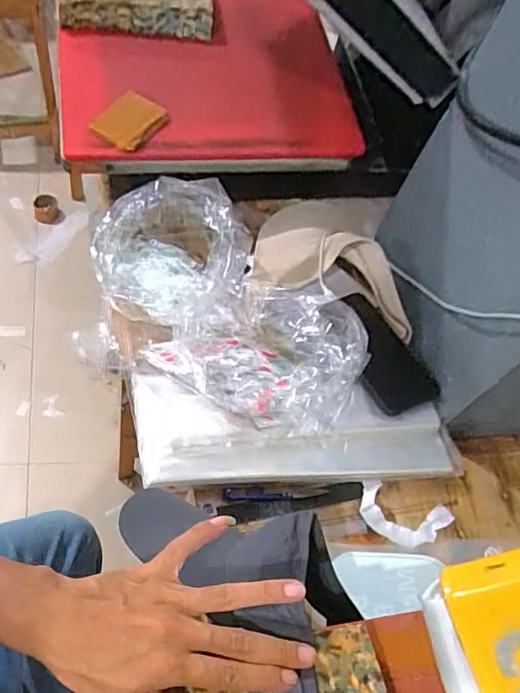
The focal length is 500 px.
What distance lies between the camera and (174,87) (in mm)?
903

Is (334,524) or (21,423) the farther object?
(21,423)

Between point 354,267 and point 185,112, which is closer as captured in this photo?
point 354,267

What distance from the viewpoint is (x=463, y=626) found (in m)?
0.13

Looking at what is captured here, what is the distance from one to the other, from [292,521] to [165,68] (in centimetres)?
73.6

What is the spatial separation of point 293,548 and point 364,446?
244 millimetres

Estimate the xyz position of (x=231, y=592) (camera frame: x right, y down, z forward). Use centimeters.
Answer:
(-1.5, 16.4, 31.2)

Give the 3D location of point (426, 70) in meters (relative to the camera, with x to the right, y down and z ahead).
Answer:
(0.166, -0.281, 0.767)

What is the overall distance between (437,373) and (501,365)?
89mm

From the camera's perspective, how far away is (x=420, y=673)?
36.4 centimetres

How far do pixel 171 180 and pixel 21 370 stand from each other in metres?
1.00

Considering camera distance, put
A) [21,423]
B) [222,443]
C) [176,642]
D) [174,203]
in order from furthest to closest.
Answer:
[21,423], [174,203], [222,443], [176,642]

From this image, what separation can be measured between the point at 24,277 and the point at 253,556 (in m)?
1.59

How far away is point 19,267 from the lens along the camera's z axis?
1.73 m

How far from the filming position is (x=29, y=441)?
1.33m

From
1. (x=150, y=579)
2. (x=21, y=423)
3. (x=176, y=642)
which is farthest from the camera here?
(x=21, y=423)

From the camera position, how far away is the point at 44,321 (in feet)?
5.08

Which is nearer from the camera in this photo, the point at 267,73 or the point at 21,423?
the point at 267,73

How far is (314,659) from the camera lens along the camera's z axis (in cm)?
31.4

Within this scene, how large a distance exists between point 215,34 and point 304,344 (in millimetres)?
493

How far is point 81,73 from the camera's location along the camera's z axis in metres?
0.90

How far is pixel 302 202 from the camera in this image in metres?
0.89

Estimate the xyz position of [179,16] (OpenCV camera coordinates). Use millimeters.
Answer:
(-133, -421, 860)
